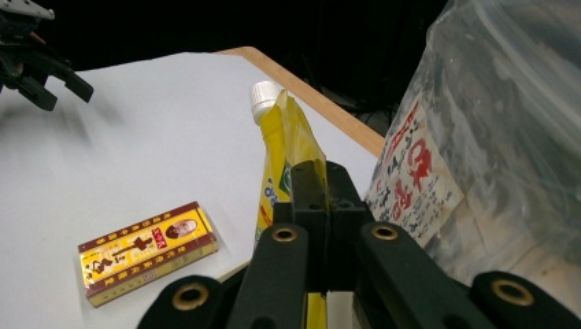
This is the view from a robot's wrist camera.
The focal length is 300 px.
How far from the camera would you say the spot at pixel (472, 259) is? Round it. 11 cm.
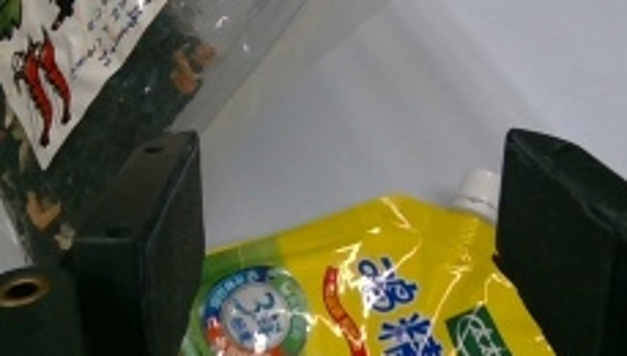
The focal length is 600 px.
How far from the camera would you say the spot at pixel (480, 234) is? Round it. 25 cm.
